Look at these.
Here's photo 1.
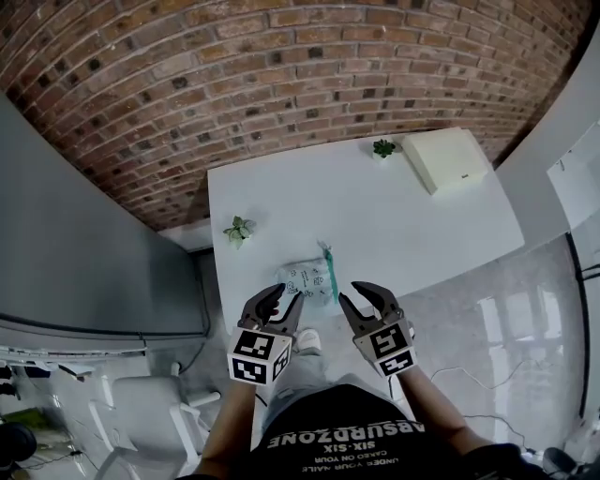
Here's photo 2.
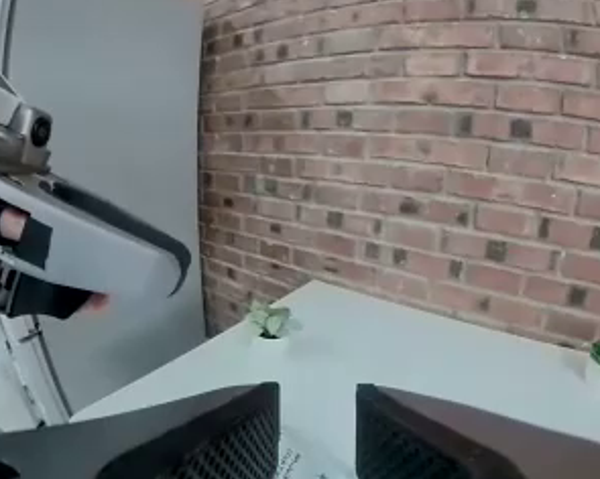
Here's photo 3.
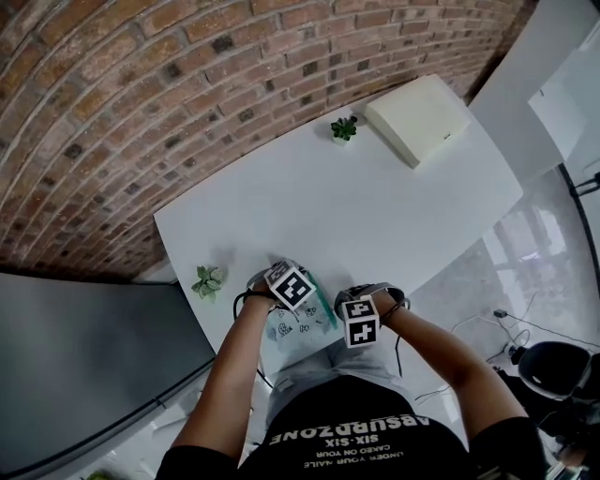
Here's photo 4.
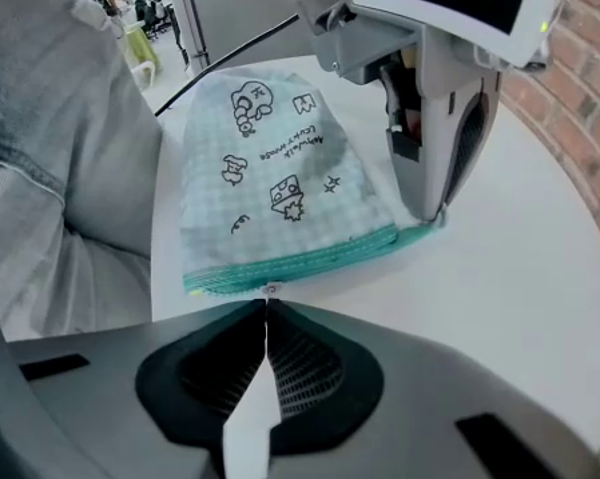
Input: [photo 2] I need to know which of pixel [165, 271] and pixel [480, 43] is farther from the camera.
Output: That's pixel [480, 43].
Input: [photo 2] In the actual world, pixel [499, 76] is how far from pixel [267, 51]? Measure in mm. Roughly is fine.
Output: Looks like 570 millimetres.
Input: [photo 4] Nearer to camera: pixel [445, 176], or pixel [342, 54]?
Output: I'd say pixel [342, 54].
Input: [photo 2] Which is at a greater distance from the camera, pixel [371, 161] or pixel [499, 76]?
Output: Pixel [371, 161].
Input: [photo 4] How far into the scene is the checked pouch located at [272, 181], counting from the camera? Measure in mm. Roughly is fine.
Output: 137 millimetres, roughly.
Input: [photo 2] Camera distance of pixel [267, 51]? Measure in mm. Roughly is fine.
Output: Approximately 743 millimetres.
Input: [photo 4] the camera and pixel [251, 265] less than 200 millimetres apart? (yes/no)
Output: yes
